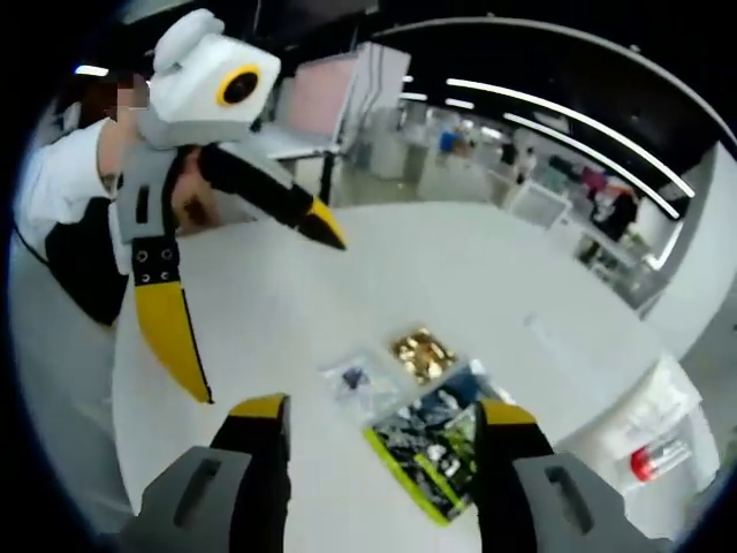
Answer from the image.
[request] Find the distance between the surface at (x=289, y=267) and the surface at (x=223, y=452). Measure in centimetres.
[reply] ~31.7 centimetres
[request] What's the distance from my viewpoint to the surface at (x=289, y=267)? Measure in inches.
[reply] ~13.6 inches
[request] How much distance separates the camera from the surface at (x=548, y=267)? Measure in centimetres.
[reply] ~56.6 centimetres
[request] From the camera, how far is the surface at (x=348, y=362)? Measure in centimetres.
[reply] ~24.6 centimetres
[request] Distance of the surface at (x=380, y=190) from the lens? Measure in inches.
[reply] ~109.5 inches
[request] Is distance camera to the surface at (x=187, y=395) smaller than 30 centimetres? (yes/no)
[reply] yes
